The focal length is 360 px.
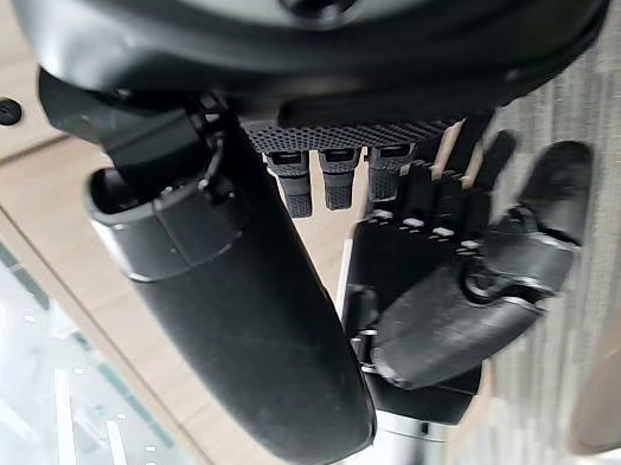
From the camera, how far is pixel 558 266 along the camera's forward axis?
102mm

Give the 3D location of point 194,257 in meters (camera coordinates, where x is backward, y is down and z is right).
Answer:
(-0.060, 0.004, -0.020)

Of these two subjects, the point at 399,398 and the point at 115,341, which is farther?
the point at 115,341

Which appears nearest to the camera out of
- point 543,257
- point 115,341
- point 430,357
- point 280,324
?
point 280,324

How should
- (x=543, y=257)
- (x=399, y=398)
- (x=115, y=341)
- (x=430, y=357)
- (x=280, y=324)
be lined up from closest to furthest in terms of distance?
1. (x=280, y=324)
2. (x=543, y=257)
3. (x=430, y=357)
4. (x=399, y=398)
5. (x=115, y=341)

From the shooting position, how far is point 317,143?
8.7cm

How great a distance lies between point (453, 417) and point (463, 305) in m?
0.103

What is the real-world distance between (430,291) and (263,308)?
0.082 m

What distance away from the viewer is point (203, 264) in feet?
0.201

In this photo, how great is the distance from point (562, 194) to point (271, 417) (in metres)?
0.100

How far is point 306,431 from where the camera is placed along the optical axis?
92 millimetres

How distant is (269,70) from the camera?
4.9 centimetres

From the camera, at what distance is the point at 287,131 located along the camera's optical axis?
3.03 inches

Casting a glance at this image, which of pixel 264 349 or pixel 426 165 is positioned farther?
pixel 426 165

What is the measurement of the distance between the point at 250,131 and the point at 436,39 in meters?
0.044

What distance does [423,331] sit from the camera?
0.134 metres

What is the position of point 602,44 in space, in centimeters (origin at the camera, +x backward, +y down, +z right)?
(-59.1, -29.7, 46.2)

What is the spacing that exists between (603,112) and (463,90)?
77.9cm

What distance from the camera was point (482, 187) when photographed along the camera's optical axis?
0.697 ft

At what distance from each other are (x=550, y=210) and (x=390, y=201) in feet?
0.322

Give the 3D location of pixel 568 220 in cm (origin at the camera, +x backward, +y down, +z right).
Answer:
(-10.3, -0.3, 7.2)

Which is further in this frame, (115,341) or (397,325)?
(115,341)

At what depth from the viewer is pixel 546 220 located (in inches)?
4.12
